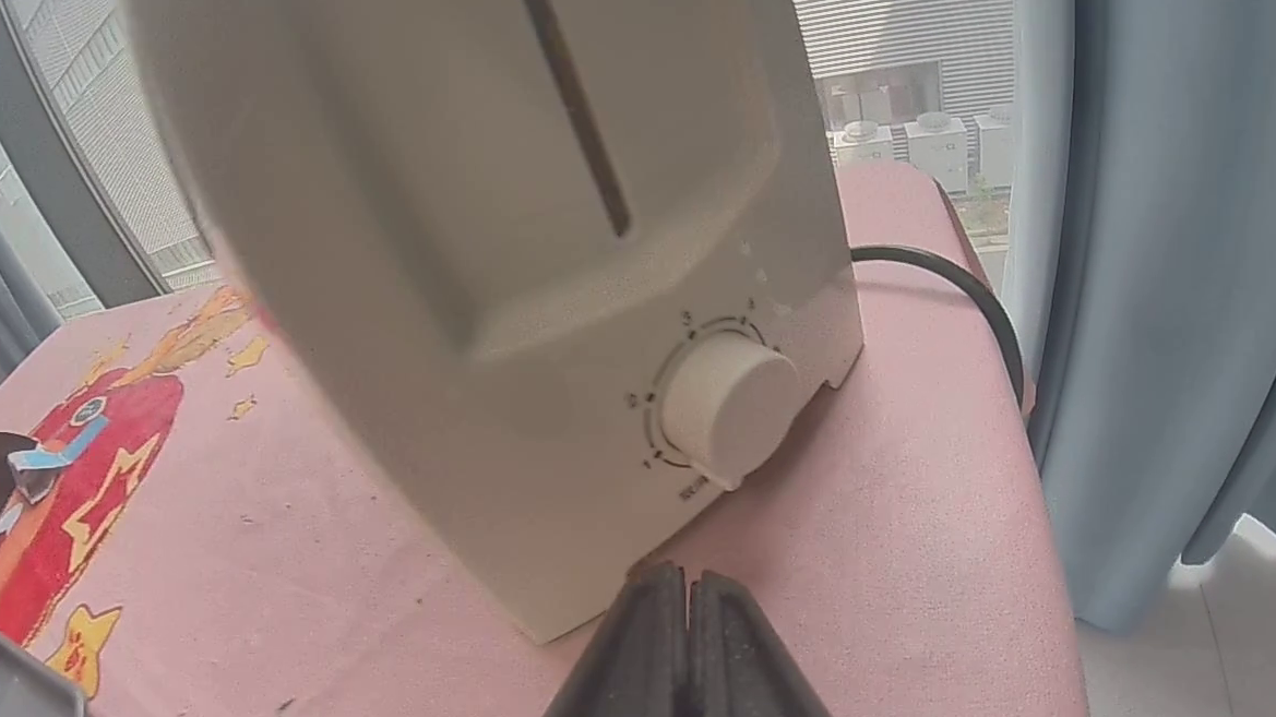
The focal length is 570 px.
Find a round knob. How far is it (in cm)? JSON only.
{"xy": [724, 408], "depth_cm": 10.5}
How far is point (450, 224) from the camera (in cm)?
7.2
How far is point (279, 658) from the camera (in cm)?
12.5
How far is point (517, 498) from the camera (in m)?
0.097
